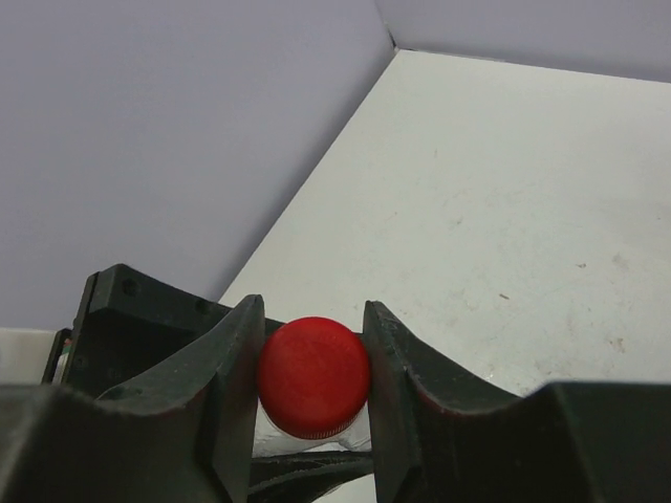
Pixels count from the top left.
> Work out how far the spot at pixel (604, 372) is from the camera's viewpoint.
It's 47.4cm away.
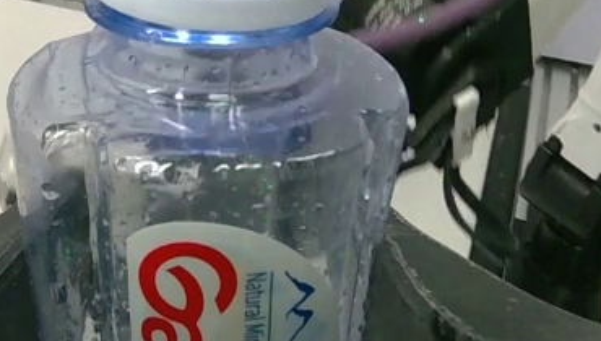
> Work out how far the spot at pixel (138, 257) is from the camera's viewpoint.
It's 8.0cm away.
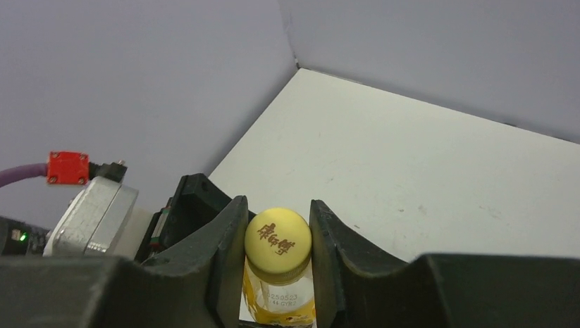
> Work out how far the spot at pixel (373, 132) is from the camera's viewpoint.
It's 72.5cm away.
